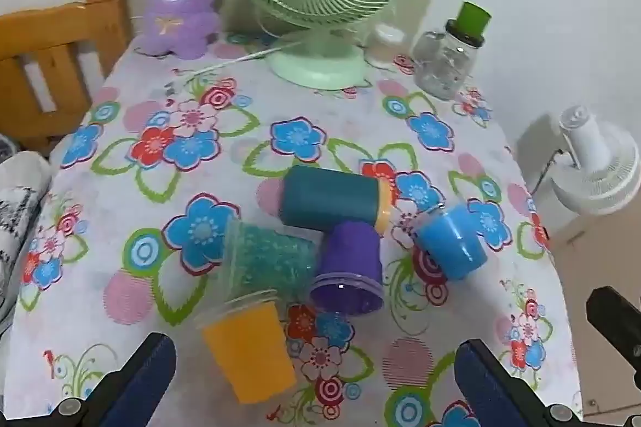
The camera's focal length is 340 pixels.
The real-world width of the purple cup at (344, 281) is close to 5.8 cm.
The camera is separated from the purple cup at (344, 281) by 27.1 cm.
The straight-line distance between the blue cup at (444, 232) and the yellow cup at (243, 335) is 22.9 cm.
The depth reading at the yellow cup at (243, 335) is 24.7 cm.
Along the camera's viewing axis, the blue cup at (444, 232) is 33.9 cm out.
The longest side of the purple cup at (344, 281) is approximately 9.2 cm.
